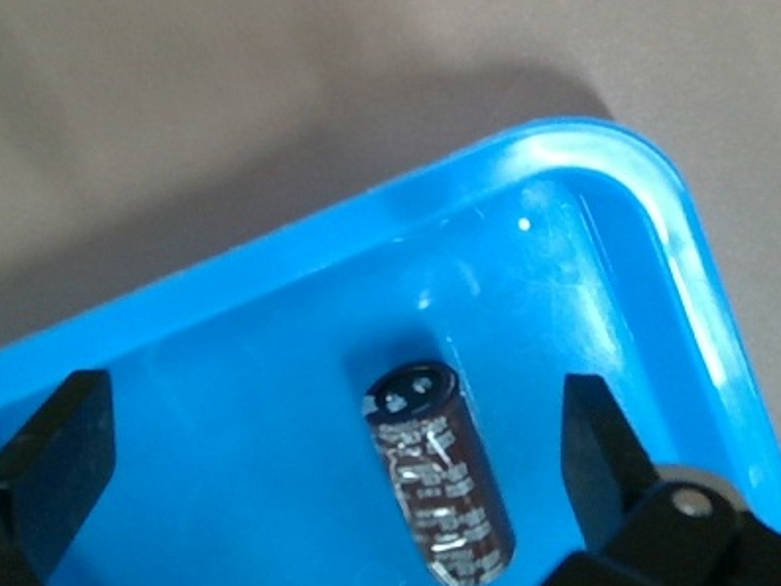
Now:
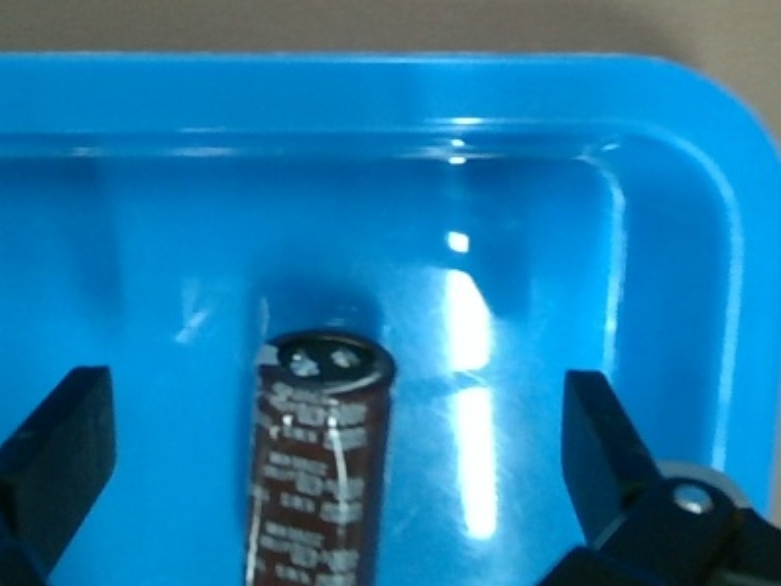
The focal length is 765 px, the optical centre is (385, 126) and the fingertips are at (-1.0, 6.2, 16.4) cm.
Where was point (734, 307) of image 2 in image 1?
[680, 284]
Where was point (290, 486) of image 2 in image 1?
[419, 484]
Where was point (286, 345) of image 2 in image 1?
[379, 391]
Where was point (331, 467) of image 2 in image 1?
[440, 462]
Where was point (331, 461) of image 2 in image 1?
[438, 459]
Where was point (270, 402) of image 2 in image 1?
[382, 438]
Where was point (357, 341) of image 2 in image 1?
[424, 365]
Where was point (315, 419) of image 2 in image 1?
[415, 439]
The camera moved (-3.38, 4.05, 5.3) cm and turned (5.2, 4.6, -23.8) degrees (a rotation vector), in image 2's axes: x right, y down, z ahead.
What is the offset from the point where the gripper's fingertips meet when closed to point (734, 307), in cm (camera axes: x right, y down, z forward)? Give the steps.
In image 1: (680, 284)
Lens distortion: small
Corrected for the turn = (680, 284) rotated by (-5.2, -4.6, 23.8) degrees = (518, 446)
Shift in x = 518 - 734 = -216 px
Pixels from centre = 518 - 385 = 133 px
Depth = (focal length × move right - pixels from centre × move ahead) / shift = (765 × (-3.38) - 133 × 5.3) / (-216) = (-2585.7 - 704.9) / (-216) = -3290.6 / (-216) = 15.2 cm
Right of the camera = (x - centre x) × depth / focal length = (734 - 385) × 15.2 / 765 = 6.9 cm
Down from the camera = (y - centre y) × depth / focal length = (307 - 126) × 15.2 / 765 = 3.6 cm
Offset = (right, down, depth) - fingertips = (6.9, 3.6, 15.2) - (-1.0, 6.2, 16.4) = (7.9, -2.6, -1.2) cm
Between the fingers? no
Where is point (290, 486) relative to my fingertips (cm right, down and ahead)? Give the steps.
In image 1: (419, 484)
Lens distortion: small
Corrected for the turn = (419, 484) rotated by (-5.2, -4.6, 23.8) degrees = (189, 543)
Shift in x = 189 - 290 = -101 px
Pixels from centre = 189 - 385 = -196 px
Depth = (focal length × move right - pixels from centre × move ahead) / shift = (765 × (-3.38) - (-196) × 5.3) / (-101) = (-2585.7 - (-1038.8)) / (-101) = -1546.9 / (-101) = 15.3 cm
Right of the camera = (x - centre x) × depth / focal length = (290 - 385) × 15.3 / 765 = -1.9 cm
Down from the camera = (y - centre y) × depth / focal length = (486 - 126) × 15.3 / 765 = 7.2 cm
Offset = (right, down, depth) - fingertips = (-1.9, 7.2, 15.3) - (-1.0, 6.2, 16.4) = (-0.9, 1.0, -1.1) cm
Between the fingers? yes
